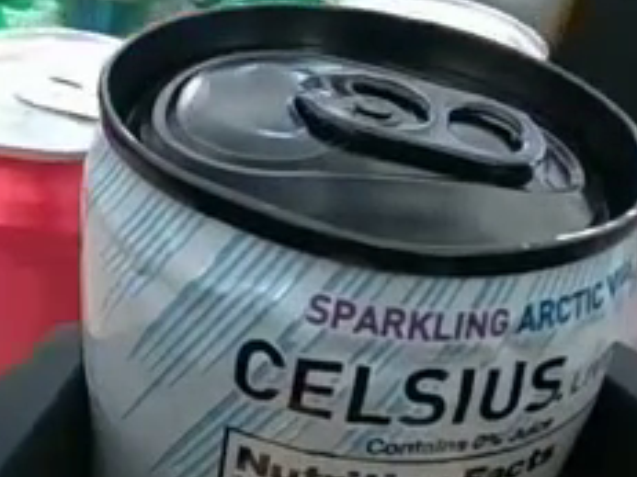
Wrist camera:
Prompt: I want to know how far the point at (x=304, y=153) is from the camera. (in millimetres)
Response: 88

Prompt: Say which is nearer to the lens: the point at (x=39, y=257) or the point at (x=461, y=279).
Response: point at (x=461, y=279)

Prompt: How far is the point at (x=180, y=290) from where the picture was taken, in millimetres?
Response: 75

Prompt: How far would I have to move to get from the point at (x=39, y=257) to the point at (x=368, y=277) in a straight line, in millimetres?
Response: 110

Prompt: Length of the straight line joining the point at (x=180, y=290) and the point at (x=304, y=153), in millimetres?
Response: 21

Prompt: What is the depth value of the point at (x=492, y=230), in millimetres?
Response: 84

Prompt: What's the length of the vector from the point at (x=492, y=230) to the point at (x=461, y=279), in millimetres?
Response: 13

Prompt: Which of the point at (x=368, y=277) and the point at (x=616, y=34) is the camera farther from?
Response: point at (x=616, y=34)

